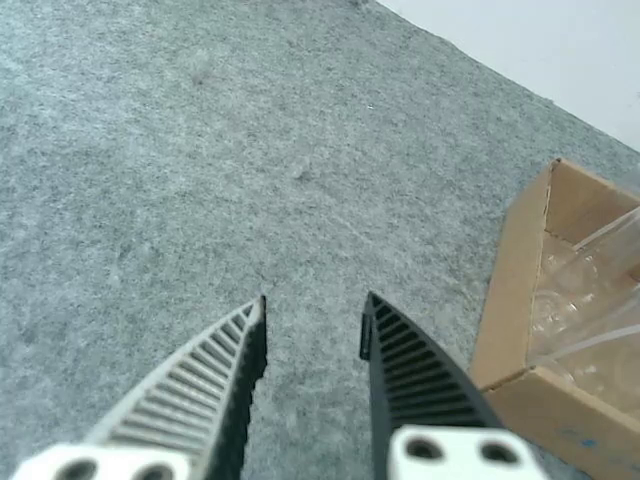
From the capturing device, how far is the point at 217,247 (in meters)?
0.267

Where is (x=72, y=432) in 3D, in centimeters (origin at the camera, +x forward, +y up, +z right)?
(20.3, -8.7, -10.8)

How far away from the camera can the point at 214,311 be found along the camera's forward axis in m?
0.250

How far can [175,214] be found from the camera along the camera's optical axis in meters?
0.271

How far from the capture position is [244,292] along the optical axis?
0.260m

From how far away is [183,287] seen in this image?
25.1 cm

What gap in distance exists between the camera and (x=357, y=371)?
0.255 metres

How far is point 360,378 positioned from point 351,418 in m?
0.022

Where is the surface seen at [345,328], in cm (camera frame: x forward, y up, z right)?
(26.7, -5.4, 1.9)

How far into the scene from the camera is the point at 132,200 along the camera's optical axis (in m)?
0.267

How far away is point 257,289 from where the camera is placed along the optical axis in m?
0.263
